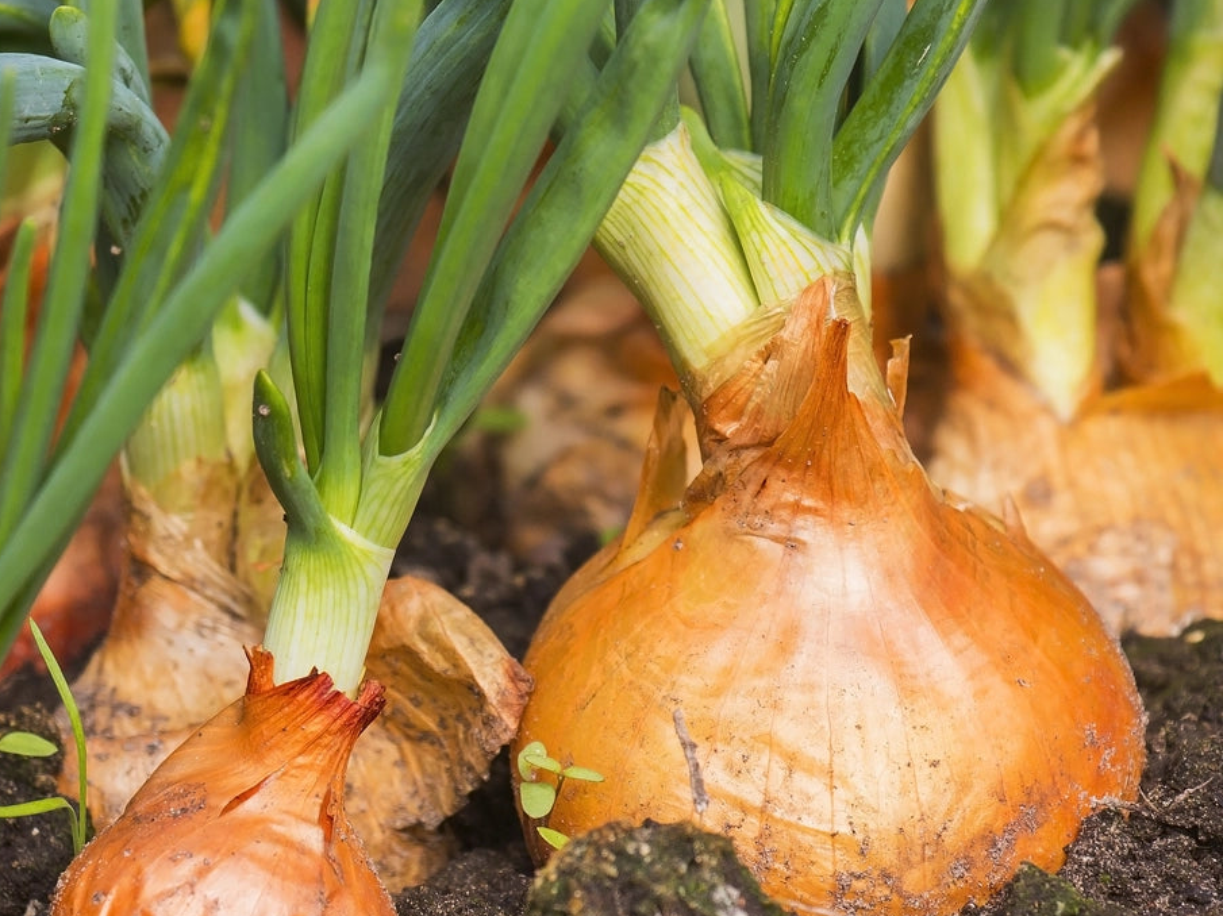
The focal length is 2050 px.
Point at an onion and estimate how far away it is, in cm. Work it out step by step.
Location: (831, 655)
Endpoints: (653, 445), (1042, 866)
Apparent size = sqrt((1042 - 653)**2 + (866 - 445)**2) = 573 px
True size ~ 7.7 cm
Distance = focal length * true size / apparent size = 2050 * 7.7 / 573 = 27.5 cm
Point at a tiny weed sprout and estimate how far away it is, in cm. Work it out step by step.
Location: (39, 750)
Endpoints: (29, 623), (75, 853)
Apparent size = sqrt((75 - 29)**2 + (853 - 623)**2) = 235 px
True size ~ 3.2 cm
Distance = focal length * true size / apparent size = 2050 * 3.2 / 235 = 27.9 cm
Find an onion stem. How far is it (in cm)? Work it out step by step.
Location: (327, 605)
Endpoints: (306, 676), (347, 527)
Apparent size = sqrt((347 - 306)**2 + (676 - 527)**2) = 155 px
True size ~ 2.1 cm
Distance = focal length * true size / apparent size = 2050 * 2.1 / 155 = 27.8 cm
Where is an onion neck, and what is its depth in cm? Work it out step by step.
Location: (1023, 218)
Endpoints: (996, 56), (1061, 418)
Apparent size = sqrt((1061 - 996)**2 + (418 - 56)**2) = 368 px
True size ~ 6.9 cm
Distance = focal length * true size / apparent size = 2050 * 6.9 / 368 = 38.4 cm
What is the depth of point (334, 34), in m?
0.261
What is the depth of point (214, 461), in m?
0.327
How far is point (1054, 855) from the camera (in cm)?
27.3
